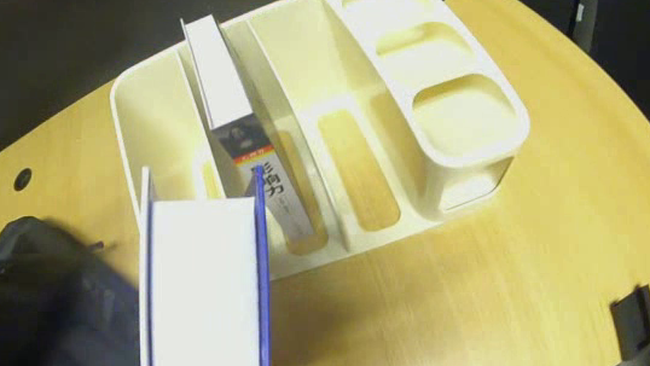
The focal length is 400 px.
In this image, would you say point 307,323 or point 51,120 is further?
point 51,120

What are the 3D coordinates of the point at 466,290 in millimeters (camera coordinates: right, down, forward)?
(158, 120, 381)

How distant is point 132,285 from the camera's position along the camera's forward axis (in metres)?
0.434

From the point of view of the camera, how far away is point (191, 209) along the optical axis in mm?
118

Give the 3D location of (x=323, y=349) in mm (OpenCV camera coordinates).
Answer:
(8, 195, 375)

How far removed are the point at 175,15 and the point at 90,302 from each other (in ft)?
1.836

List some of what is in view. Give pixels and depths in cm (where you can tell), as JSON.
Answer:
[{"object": "bookshelf", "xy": [384, 96]}, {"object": "worktop", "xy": [482, 278], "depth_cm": 38.4}]

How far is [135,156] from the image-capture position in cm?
38.4

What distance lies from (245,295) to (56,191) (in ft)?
2.125

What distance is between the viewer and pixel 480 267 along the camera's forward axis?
1.279 feet

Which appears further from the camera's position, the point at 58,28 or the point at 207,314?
the point at 58,28

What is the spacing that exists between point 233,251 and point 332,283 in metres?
0.314

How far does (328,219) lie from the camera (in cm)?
45.0

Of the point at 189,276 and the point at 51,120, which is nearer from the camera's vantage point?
the point at 189,276

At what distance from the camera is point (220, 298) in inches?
4.25

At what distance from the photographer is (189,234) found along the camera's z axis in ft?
0.375

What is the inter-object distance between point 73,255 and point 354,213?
14.91 inches

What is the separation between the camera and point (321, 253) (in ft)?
1.412
